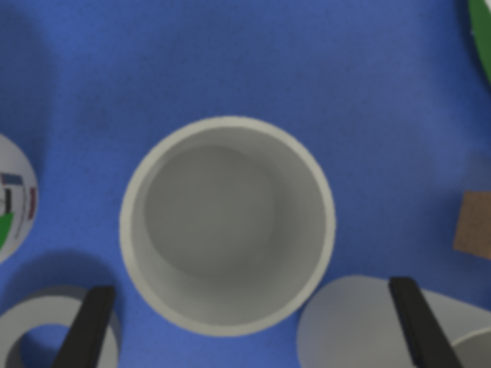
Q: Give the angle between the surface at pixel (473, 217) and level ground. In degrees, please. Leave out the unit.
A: 90
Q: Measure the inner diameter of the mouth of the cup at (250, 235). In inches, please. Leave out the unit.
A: 2.6
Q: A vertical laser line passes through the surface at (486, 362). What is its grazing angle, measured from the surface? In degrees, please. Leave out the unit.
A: 4
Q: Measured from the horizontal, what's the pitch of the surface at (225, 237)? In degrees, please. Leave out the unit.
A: 0
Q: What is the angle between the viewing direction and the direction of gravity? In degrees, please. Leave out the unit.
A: 11
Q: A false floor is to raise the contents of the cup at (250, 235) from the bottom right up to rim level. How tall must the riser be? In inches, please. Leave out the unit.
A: 2.6
